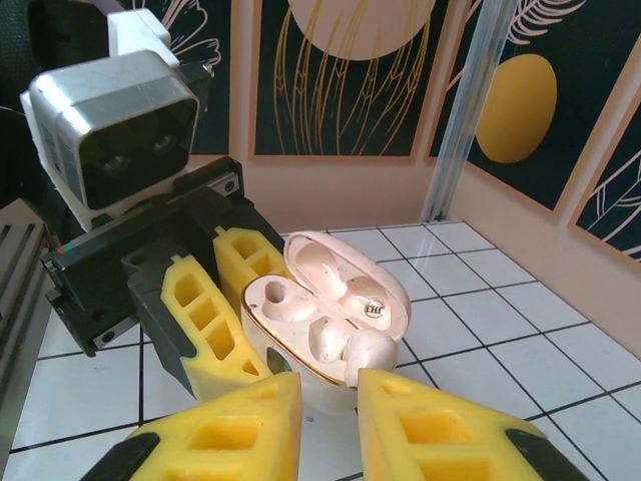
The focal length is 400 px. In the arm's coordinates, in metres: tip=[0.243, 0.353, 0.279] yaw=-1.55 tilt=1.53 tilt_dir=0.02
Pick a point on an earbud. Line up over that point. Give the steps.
Earbud: at (366, 351)
Spot straight below the gripper: below the picture
Error right in the picture ≈ 0.012 m
Error up in the picture ≈ 0.021 m
Picture right, in the arm's axes = (cos(yaw), sin(yaw)) = (cos(-1.55), sin(-1.55)) = (0.021, -1.000)
Picture up, in the arm's axes = (-sin(yaw), cos(yaw)) = (1.000, 0.021)
Move = error right × picture right + error up × picture up = 0.012 × (0.021, -1.000) + 0.021 × (1.000, 0.021) = (0.021, -0.012) m
Target = tip + move = (0.243, 0.353) + (0.021, -0.012) = (0.264, 0.341) m
Distance to move = √(0.021² + (-0.012)²) = 0.024 m
Lined up to begin with (within 0.02 m)? 0.024 ≥ 0.02, so no
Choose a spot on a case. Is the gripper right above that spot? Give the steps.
Case: at (290, 346)
Spot straight below the gripper: below the picture
Error right in the picture ≈ -0.009 m
Error up in the picture ≈ 0.029 m
Picture right, in the arm's axes = (cos(yaw), sin(yaw)) = (cos(-1.55), sin(-1.55)) = (0.021, -1.000)
Picture up, in the arm's axes = (-sin(yaw), cos(yaw)) = (1.000, 0.021)
Move = error right × picture right + error up × picture up = -0.009 × (0.021, -1.000) + 0.029 × (1.000, 0.021) = (0.029, 0.010) m
Target = tip + move = (0.243, 0.353) + (0.029, 0.010) = (0.272, 0.363) m
Distance to move = √(0.029² + 0.010²) = 0.031 m
Lined up (within 0.02 m)? 0.031 ≥ 0.02, so no
